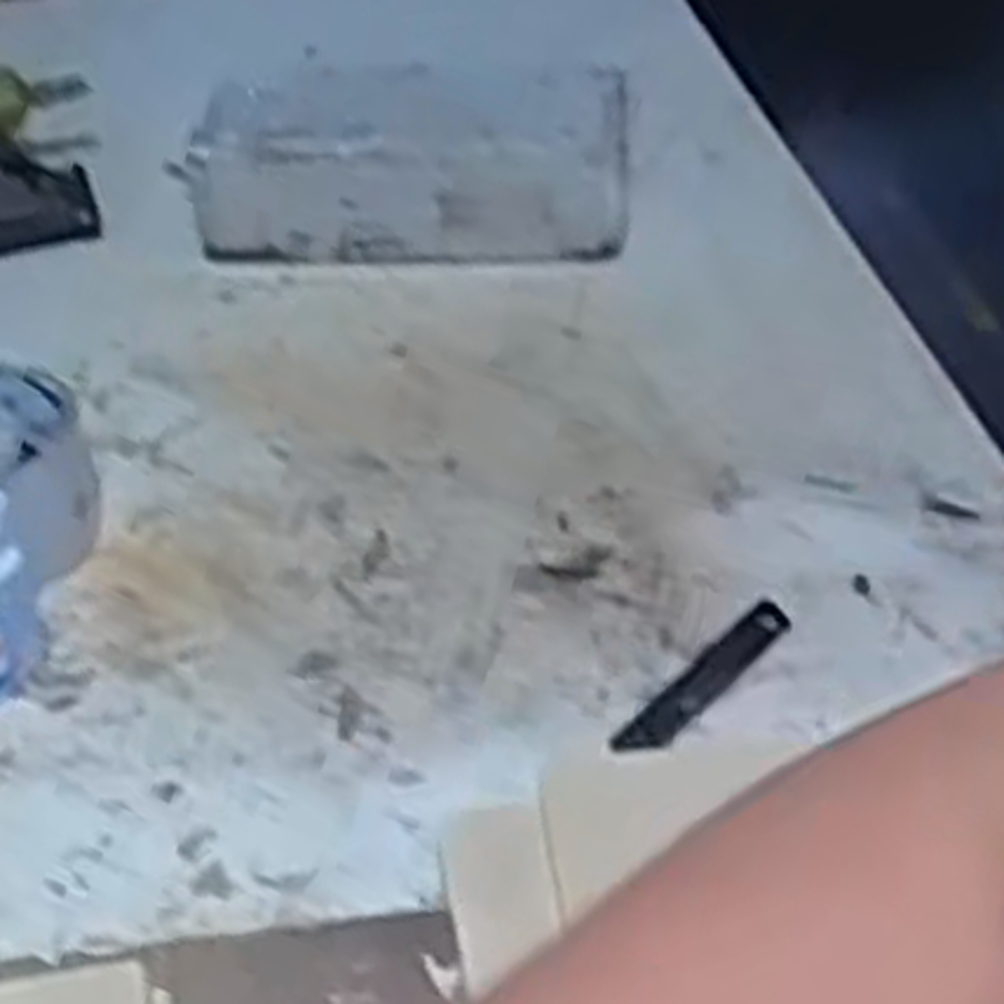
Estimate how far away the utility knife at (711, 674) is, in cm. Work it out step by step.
Edges: (626, 752), (780, 606)
Real size across the view ≈ 7.2 cm
Size in the image = √((780 − 626)² + (752 − 606)²) = 212 px
Focal length ≈ 1780 px
Distance = focal length × real size / size in the image = 1780 × 7.2 / 212 = 60.5 cm
